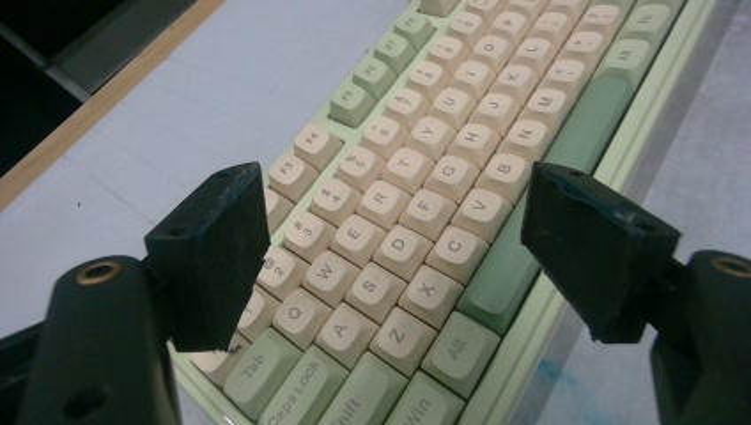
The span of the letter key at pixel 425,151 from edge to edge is 1.7 centimeters.
